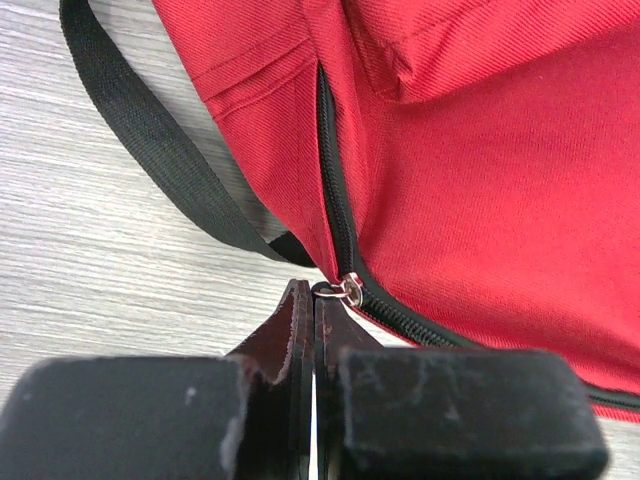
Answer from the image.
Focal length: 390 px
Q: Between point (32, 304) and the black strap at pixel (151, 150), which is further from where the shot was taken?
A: point (32, 304)
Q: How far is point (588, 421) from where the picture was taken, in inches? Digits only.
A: 1.2
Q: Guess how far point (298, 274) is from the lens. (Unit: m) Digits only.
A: 0.216
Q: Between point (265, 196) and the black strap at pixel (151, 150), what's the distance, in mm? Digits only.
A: 55
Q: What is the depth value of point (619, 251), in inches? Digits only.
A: 6.8
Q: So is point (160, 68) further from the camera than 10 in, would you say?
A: no
